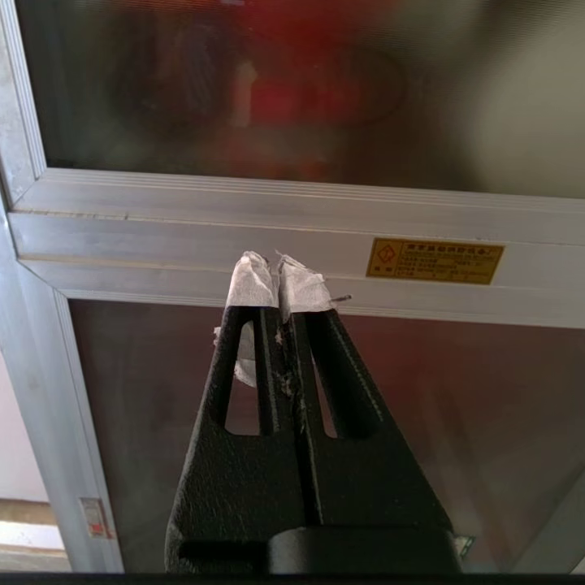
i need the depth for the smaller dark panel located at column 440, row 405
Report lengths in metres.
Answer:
0.465 metres
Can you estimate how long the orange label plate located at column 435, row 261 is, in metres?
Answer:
0.091 metres
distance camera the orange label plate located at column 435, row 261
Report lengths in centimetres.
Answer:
36.9 centimetres
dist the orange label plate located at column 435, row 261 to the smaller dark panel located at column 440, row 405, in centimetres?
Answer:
16.1 centimetres
